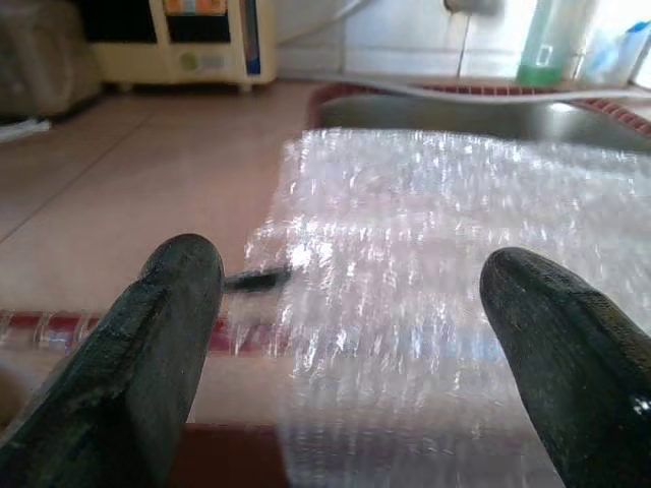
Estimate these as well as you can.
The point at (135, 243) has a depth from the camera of 10.6 inches.
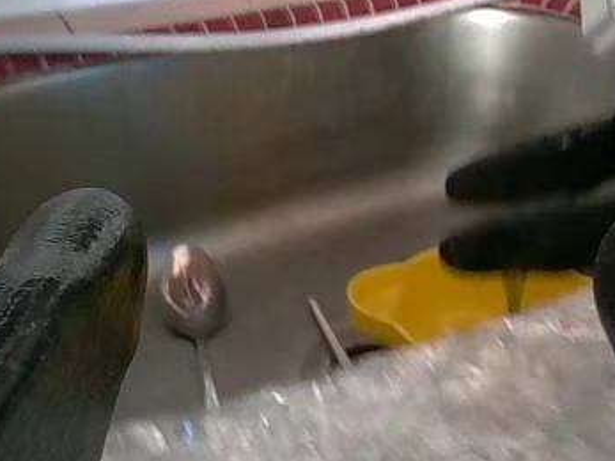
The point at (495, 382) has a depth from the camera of 4.7 inches.
